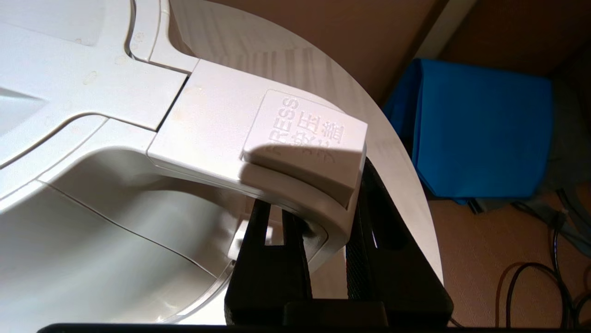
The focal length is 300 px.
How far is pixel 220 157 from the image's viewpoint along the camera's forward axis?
0.071m

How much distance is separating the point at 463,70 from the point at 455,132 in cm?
10.7

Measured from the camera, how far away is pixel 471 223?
541 mm

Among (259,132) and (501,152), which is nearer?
(259,132)

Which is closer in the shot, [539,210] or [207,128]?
[207,128]

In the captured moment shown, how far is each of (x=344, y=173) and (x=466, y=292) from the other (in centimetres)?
54.8

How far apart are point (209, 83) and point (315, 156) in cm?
3.8

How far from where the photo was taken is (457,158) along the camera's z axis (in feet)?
1.640

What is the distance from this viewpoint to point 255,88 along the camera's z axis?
83 millimetres

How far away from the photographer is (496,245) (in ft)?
1.739

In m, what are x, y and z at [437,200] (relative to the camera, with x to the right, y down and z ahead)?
(0.263, 0.059, 0.554)

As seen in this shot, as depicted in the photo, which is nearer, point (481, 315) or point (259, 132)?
point (259, 132)

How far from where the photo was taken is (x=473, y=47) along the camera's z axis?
1.733ft

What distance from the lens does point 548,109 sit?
1.709 ft

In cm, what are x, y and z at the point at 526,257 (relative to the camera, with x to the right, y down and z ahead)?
(41.0, 15.8, 52.6)

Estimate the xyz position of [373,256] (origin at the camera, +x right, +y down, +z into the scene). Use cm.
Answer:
(2.0, 2.3, 7.7)

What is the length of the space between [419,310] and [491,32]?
0.584 metres

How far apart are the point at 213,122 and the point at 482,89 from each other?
21.76 inches

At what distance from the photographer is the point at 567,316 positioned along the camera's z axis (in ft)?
1.607

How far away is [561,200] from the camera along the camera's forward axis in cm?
53.5

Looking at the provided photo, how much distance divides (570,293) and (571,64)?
15.59 inches
